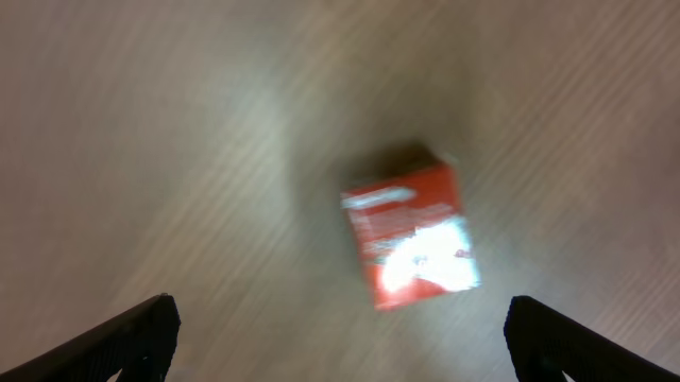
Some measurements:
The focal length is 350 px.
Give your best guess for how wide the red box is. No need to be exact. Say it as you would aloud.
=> seven centimetres
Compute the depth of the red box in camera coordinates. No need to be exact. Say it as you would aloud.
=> twenty-two centimetres
